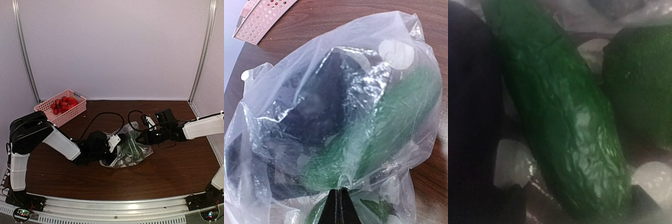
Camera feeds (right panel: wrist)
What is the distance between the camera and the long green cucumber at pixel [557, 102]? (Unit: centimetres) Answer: 7
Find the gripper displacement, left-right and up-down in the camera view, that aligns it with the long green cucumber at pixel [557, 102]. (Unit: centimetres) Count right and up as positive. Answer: [-1, 5]
